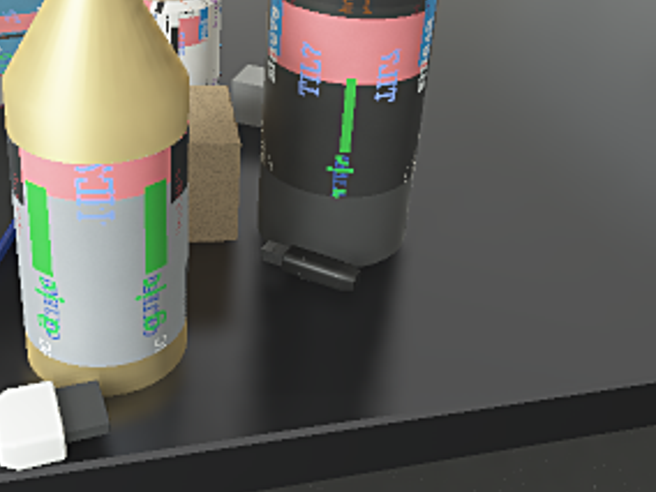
- distance from camera to the bottle @ (100, 169) (mm): 319
- the plug @ (312, 266) distance from viewpoint (mm): 441
- relative depth the spot at (3, 172) wrt the spot at (139, 225) (mm): 151
- more distant: the spot at (273, 51) or the spot at (58, 109): spot at (273, 51)
- distance camera to the spot at (153, 93) (mm): 317
